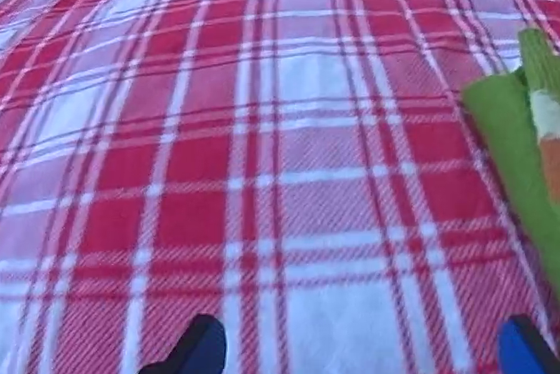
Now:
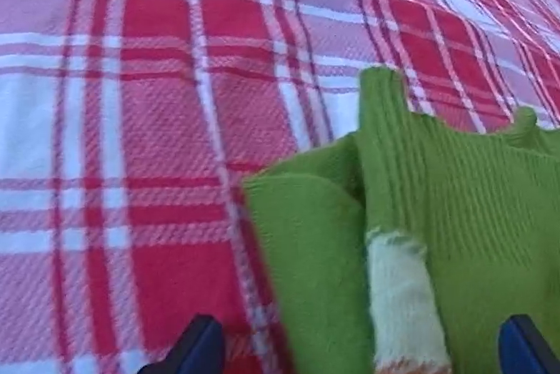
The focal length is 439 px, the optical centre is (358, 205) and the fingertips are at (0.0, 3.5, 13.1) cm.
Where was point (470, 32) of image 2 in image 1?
out of view
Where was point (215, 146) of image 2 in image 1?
[442, 82]
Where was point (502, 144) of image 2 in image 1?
out of view
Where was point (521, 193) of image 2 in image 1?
out of view
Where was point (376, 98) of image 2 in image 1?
[528, 42]
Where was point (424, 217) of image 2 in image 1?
out of view
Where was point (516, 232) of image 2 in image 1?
out of view
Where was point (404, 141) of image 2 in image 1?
[549, 61]
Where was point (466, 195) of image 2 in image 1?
out of view
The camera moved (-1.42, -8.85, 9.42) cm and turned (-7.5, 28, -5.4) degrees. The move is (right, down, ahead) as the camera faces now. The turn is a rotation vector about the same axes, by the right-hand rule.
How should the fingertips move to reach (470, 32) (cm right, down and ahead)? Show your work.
In image 1: out of view, so can't triangulate
Depth: about 30.1 cm
Right of the camera: about 8.4 cm
Down from the camera: about -12.8 cm
Offset = (right, down, depth) - fingertips = (8.4, -12.8, 30.1) - (0.0, 3.5, 13.1) = (8.4, -16.3, 17.0) cm
Between the fingers? no
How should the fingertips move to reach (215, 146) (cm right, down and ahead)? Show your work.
In image 1: (442, 82)
Lens distortion: small
Corrected for the turn = (442, 82) rotated by (7.5, -28, 5.4) degrees = (237, 11)
Shift in y = 11 - 146 = -135 px
Pixels from centre = 11 - 205 = -194 px
Depth = (focal length * move down - pixels from centre * move ahead) / shift = (439 * (-8.85) - (-194) * 9.42) / (-135) = (-3885.15 - (-1827.48)) / (-135) = -2057.67 / (-135) = 15.2 cm
Right of the camera: about -5.2 cm
Down from the camera: about -2.1 cm
Offset = (right, down, depth) - fingertips = (-5.2, -2.1, 15.2) - (0.0, 3.5, 13.1) = (-5.2, -5.6, 2.1) cm
Between the fingers? no
